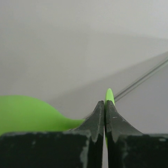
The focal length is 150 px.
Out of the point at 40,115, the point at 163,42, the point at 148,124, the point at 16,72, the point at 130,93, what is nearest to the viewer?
the point at 40,115

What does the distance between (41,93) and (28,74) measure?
0.098 m

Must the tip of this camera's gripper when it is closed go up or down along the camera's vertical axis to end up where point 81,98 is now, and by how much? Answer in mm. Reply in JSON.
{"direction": "down", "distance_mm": 39}

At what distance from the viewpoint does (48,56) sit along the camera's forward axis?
0.339 m

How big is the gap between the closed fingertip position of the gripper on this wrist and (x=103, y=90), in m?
0.522

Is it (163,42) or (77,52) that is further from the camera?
(163,42)

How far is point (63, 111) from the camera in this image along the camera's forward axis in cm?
62.6

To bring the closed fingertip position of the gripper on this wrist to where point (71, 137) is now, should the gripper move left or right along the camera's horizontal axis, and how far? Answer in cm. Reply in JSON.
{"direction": "left", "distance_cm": 2.5}

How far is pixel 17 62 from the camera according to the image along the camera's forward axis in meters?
0.312

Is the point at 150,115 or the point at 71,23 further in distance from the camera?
the point at 150,115

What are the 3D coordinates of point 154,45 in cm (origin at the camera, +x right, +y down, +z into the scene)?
(27.4, -15.4, 55.7)

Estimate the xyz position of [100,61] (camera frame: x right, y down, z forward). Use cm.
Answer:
(5.3, -6.9, 46.1)

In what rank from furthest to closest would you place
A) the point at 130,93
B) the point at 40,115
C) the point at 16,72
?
the point at 130,93 > the point at 16,72 > the point at 40,115

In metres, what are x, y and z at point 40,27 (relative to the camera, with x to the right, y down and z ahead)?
(-0.073, -0.097, 0.274)

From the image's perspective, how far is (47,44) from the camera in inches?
12.21

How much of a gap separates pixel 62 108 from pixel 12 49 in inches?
13.93

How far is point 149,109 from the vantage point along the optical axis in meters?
0.748

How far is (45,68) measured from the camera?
0.365 m

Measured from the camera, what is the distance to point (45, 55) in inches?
13.01

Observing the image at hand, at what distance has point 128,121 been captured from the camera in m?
0.779

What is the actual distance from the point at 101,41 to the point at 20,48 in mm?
189

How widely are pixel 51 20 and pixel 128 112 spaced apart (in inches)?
25.65

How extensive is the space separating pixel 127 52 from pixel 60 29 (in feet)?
0.922

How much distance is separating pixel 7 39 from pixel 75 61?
0.560 ft

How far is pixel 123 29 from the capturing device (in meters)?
0.387

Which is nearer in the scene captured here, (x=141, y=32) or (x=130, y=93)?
(x=141, y=32)

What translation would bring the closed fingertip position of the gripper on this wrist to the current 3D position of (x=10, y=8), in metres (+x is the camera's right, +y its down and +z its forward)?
(-0.123, -0.123, 0.080)
